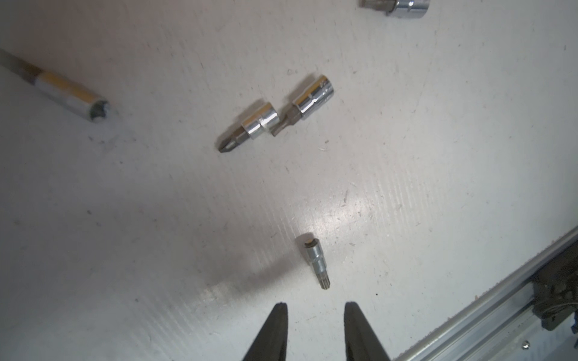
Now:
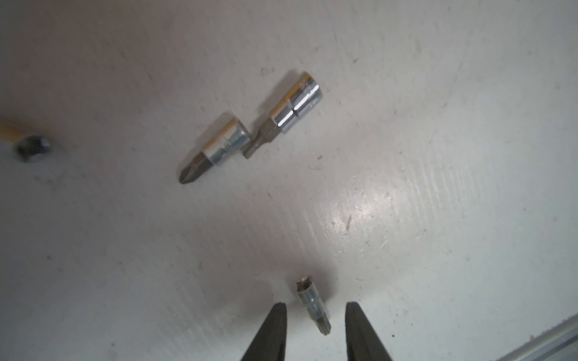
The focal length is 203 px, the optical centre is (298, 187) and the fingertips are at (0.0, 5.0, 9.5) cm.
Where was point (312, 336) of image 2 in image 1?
[313, 293]
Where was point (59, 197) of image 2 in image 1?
[108, 156]
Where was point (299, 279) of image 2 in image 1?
[306, 241]
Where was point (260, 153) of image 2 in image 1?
[282, 134]
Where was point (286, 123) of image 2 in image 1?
[307, 110]
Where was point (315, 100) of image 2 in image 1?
[329, 96]
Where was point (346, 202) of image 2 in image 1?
[344, 179]
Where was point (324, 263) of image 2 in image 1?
[325, 229]
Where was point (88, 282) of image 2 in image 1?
[122, 238]
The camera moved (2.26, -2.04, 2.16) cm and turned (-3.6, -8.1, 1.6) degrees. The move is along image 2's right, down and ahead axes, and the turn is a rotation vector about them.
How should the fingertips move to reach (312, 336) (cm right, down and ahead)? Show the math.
In image 1: (313, 293)
Lens distortion: small
With the camera's turn undone = (313, 293) rotated by (3.6, 8.1, -1.6) degrees = (344, 278)
Disparity in y = 278 - 336 = -58 px
Pixels from centre = 278 - 187 = 91 px
Depth = (focal length · move down - pixels from centre · move ahead) / disparity = (203 · (-2.04) - 91 · 2.16) / (-58) = (-414.12 - 196.56) / (-58) = -610.68 / (-58) = 10.5 cm
Right of the camera ≈ 0.7 cm
Down from the camera ≈ 7.2 cm
Offset = (right, down, depth) - fingertips = (0.7, 7.2, 10.5) - (0.0, 5.0, 9.5) = (0.7, 2.2, 1.0) cm
Between the fingers? no
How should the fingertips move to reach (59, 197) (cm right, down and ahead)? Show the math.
In image 1: (108, 156)
Lens distortion: small
With the camera's turn undone = (108, 156) rotated by (3.6, 8.1, -1.6) degrees = (153, 151)
Disparity in x = 153 - 59 = 94 px
Pixels from centre = 153 - 298 = -145 px
Depth = (focal length · move right - pixels from centre · move ahead) / disparity = (203 · 2.26 - (-145) · 2.16) / 94 = (458.78 - (-313.2)) / 94 = 771.98 / 94 = 8.2 cm
Right of the camera = (x - centre x) · depth / focal length = (59 - 298) · 8.2 / 203 = -9.7 cm
Down from the camera = (y - centre y) · depth / focal length = (197 - 187) · 8.2 / 203 = 0.4 cm
Offset = (right, down, depth) - fingertips = (-9.7, 0.4, 8.2) - (0.0, 5.0, 9.5) = (-9.7, -4.6, -1.3) cm
Between the fingers? no
